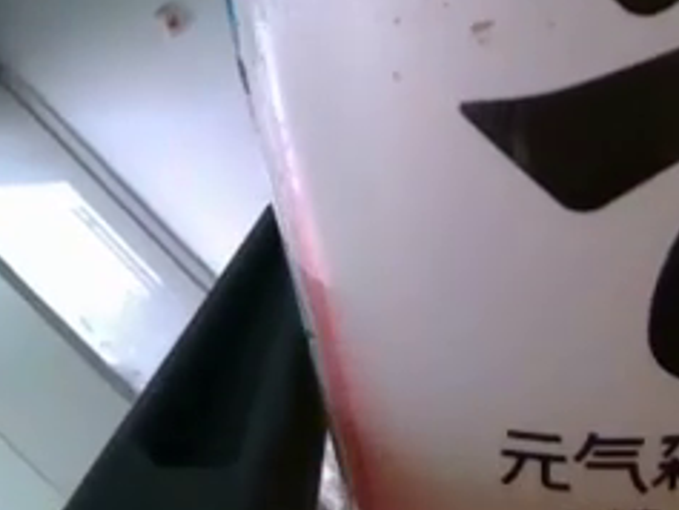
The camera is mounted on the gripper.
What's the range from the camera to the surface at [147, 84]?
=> About 4.065 meters.
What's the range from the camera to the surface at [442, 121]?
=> About 0.065 meters.
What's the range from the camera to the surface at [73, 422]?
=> About 3.000 meters.
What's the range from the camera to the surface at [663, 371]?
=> About 0.071 meters.
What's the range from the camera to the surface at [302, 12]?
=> About 0.067 meters.
